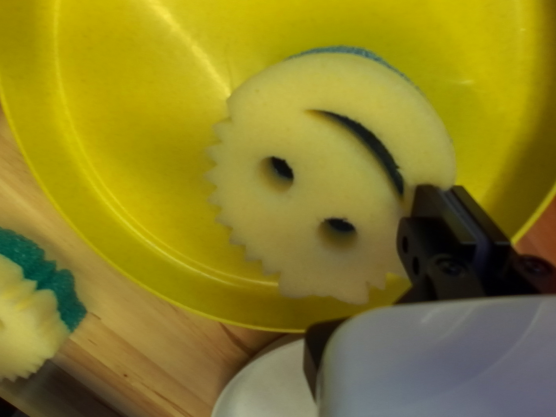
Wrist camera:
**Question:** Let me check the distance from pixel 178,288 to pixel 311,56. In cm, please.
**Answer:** 15.1cm

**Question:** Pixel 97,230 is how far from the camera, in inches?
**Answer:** 8.8in

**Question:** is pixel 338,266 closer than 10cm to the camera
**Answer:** No

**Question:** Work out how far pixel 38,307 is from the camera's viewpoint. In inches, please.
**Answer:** 9.5in

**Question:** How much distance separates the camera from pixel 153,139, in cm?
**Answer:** 21.1cm

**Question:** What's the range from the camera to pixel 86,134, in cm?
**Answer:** 21.5cm

